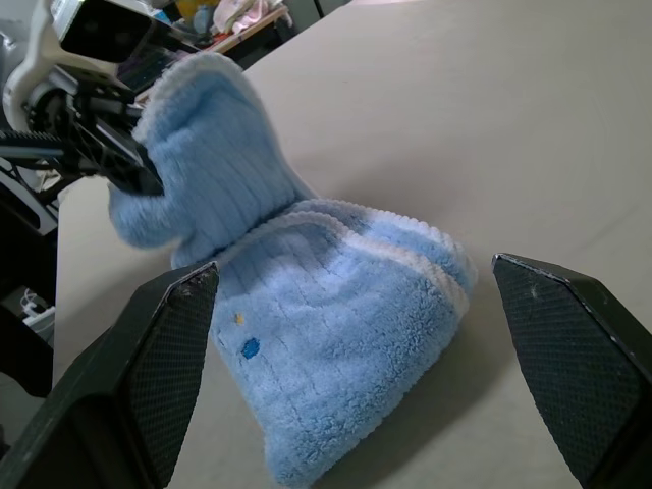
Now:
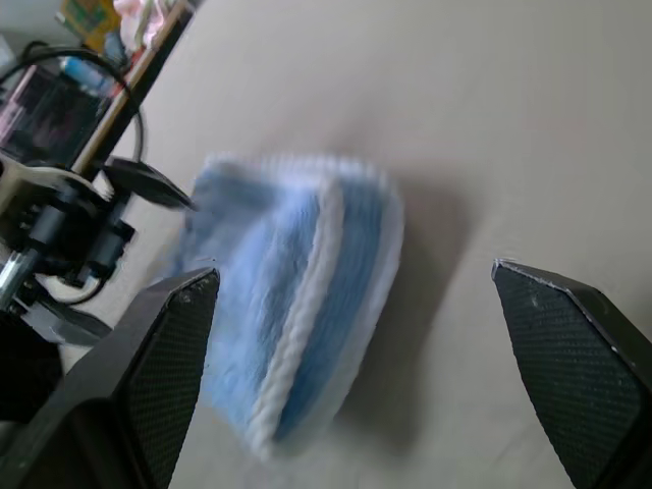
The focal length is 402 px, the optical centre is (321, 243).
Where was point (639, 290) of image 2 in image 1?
out of view
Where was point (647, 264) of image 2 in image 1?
out of view
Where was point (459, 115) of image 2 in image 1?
[574, 254]
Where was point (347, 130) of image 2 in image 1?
[447, 214]
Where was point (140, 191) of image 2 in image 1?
moved
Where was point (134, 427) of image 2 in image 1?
on the gripper
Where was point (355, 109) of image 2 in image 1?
[459, 197]
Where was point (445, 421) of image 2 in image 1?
out of view
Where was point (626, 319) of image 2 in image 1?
on the gripper
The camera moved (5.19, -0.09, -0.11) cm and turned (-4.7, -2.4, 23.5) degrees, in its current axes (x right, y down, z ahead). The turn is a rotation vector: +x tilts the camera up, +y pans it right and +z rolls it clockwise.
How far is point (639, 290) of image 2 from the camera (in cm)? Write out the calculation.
In image 1: out of view, so can't triangulate
Depth ≈ 10.4 cm
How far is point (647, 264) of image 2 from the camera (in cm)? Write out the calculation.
In image 1: out of view, so can't triangulate
Depth ≈ 10.5 cm
